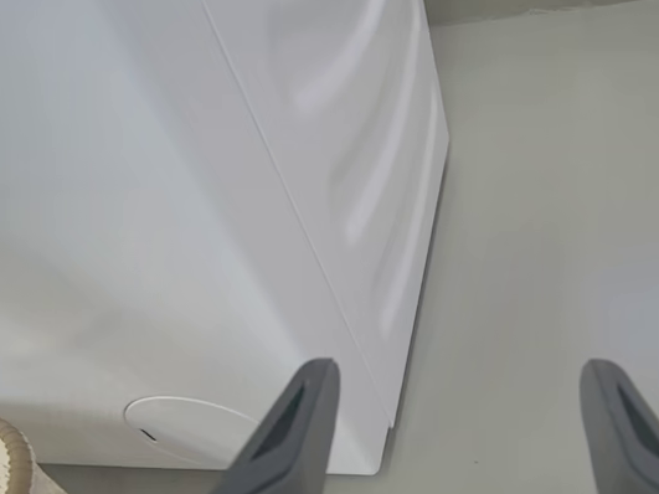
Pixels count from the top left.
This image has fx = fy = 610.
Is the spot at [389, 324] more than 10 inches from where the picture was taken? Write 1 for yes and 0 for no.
1
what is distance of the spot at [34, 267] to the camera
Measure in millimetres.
Roughly 318 millimetres from the viewpoint.
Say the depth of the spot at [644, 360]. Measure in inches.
About 16.9 inches from the camera.
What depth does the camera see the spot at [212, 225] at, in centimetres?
Its depth is about 26.8 centimetres.
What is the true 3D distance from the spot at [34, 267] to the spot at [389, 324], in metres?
Estimated: 0.229 metres.
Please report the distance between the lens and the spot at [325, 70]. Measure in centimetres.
The depth is 35.2 centimetres.
